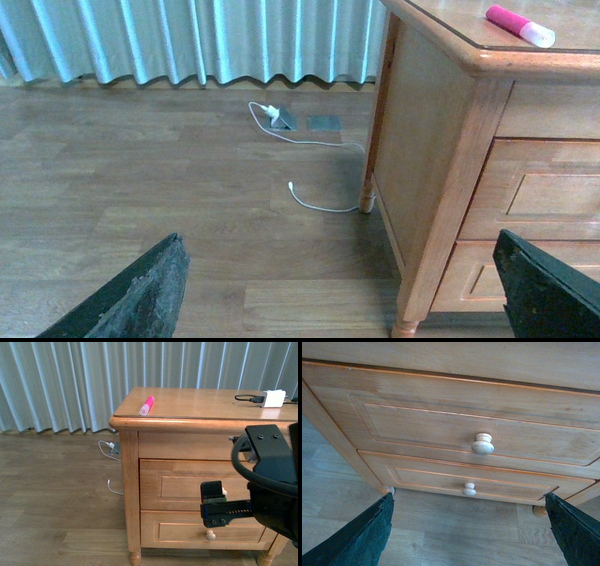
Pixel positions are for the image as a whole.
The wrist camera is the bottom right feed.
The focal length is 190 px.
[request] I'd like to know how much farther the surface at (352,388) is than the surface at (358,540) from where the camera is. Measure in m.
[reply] 0.114 metres.
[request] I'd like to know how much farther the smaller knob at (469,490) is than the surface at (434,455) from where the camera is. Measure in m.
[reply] 0.064 metres.
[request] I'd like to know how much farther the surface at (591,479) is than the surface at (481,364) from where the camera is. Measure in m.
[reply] 0.133 metres.
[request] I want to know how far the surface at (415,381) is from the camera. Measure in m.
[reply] 0.165 metres.
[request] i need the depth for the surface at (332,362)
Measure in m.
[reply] 0.163 metres.
